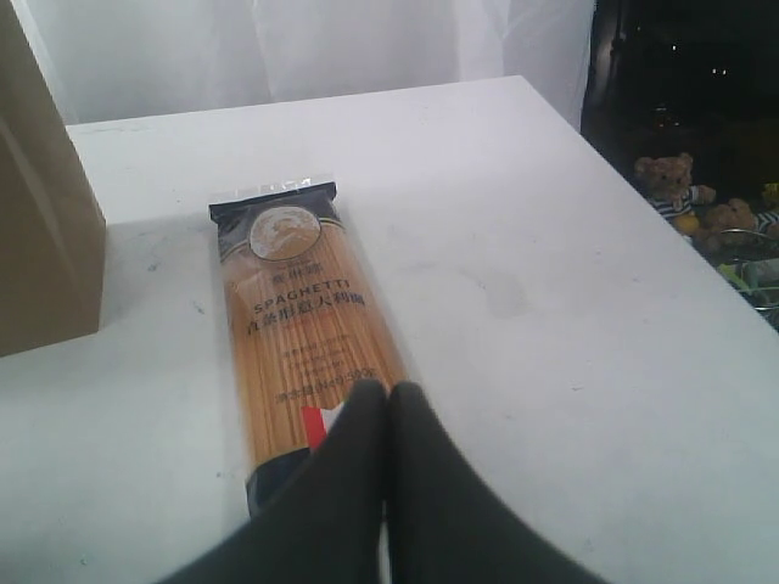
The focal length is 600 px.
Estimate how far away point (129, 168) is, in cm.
58.7
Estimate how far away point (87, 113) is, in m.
0.753
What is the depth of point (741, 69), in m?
2.082
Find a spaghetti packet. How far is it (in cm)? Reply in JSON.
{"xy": [309, 333], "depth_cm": 33.4}
